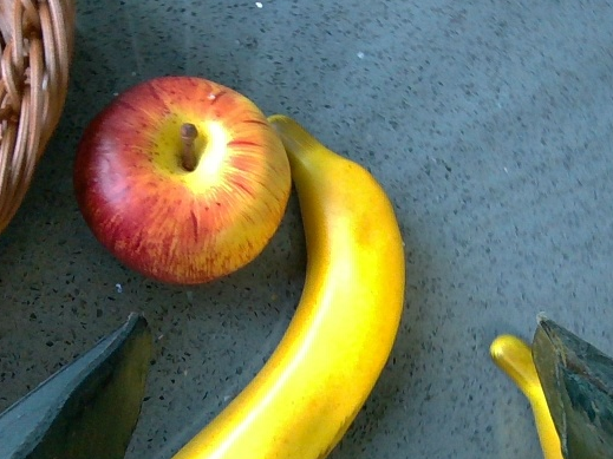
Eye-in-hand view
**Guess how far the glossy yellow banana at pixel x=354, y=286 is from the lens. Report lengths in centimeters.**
The depth is 17.4 centimeters.

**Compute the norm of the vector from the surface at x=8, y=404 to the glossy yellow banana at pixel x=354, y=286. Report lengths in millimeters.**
Close to 138 millimeters.

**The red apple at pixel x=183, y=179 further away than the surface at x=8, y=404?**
No

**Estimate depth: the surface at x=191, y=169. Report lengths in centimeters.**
Around 15.2 centimeters.

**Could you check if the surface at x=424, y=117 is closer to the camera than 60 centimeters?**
Yes

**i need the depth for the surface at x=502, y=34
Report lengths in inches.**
Roughly 10.1 inches from the viewpoint.

